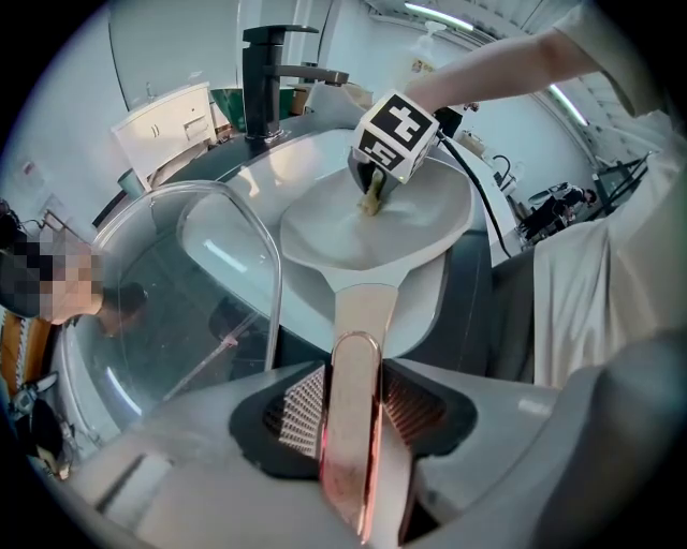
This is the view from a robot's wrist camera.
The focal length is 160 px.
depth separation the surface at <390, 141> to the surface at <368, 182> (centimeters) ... 14.6
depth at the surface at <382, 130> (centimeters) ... 11.8
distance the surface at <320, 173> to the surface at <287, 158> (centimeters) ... 7.9
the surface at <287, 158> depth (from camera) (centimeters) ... 23.0
